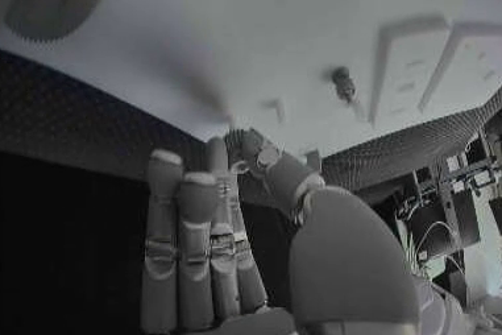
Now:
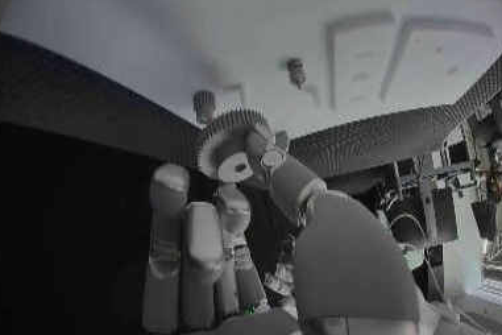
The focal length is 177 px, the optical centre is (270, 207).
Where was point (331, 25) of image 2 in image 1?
[386, 31]
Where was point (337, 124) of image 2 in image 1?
[374, 137]
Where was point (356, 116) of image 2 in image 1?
[392, 128]
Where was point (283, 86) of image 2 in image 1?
[326, 100]
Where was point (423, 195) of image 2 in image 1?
[443, 200]
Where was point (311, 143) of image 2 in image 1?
[342, 158]
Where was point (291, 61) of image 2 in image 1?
[337, 72]
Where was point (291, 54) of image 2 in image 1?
[337, 65]
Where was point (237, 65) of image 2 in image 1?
[277, 76]
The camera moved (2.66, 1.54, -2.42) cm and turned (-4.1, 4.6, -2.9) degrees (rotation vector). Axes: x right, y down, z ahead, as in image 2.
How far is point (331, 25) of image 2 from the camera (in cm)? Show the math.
In image 1: (386, 31)
Lens distortion: too large to triangulate
Depth ≈ 9.8 cm
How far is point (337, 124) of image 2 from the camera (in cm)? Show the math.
In image 1: (374, 137)
Lens distortion: too large to triangulate
Depth ≈ 25.4 cm
